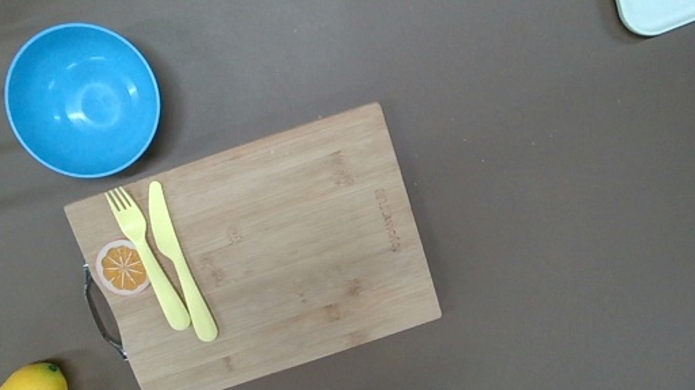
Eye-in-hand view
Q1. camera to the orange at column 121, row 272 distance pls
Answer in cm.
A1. 52.7 cm.

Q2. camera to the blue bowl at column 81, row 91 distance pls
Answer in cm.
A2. 49.6 cm.

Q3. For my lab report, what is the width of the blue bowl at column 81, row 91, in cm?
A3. 13.2 cm.

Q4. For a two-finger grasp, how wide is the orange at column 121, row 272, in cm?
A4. 4.7 cm.

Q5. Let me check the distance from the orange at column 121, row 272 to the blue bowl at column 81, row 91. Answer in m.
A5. 0.181 m.

